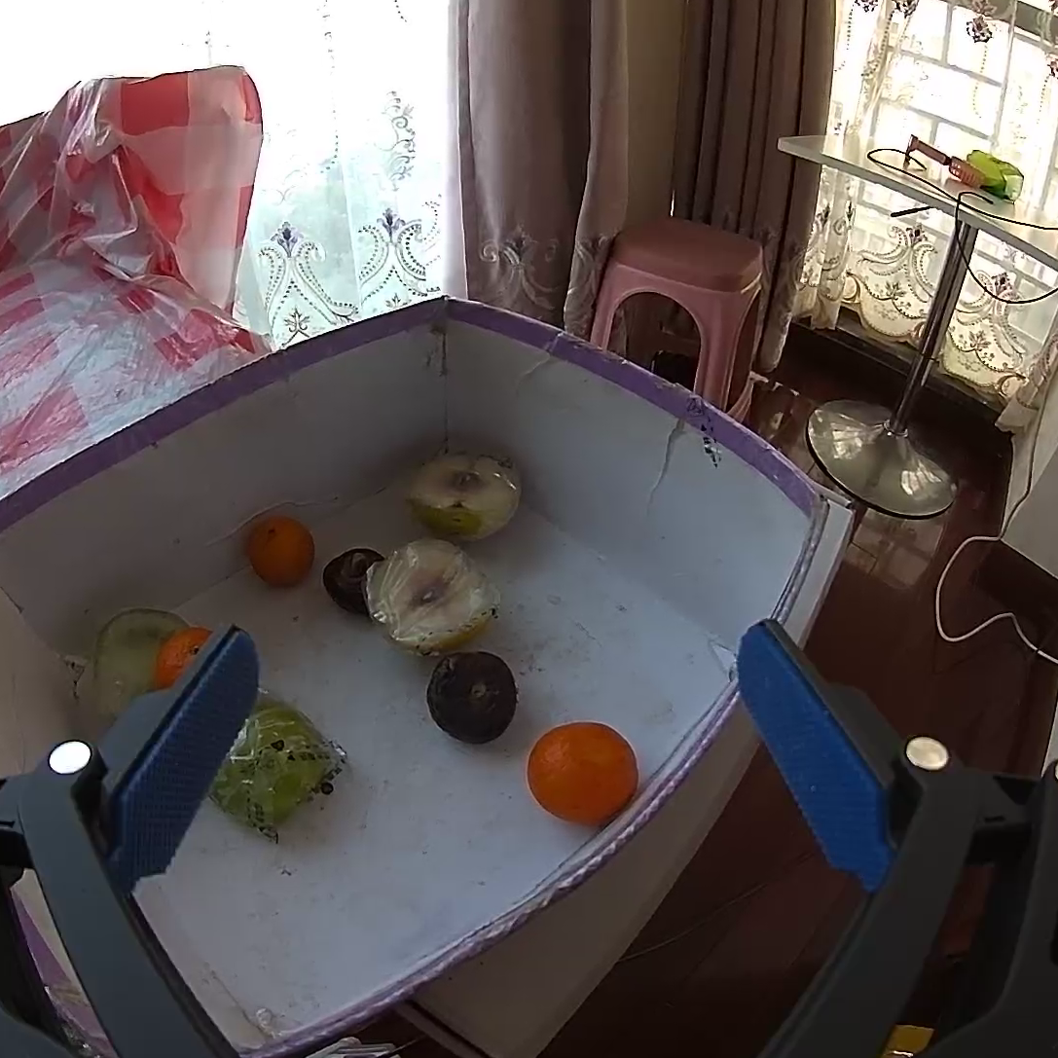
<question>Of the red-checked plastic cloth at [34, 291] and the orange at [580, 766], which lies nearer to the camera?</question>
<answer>the orange</answer>
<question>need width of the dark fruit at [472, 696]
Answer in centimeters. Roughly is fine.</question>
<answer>4 cm</answer>
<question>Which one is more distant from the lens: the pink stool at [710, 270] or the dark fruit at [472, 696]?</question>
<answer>the pink stool</answer>
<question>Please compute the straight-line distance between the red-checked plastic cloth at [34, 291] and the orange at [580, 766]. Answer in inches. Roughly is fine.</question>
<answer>22 in</answer>
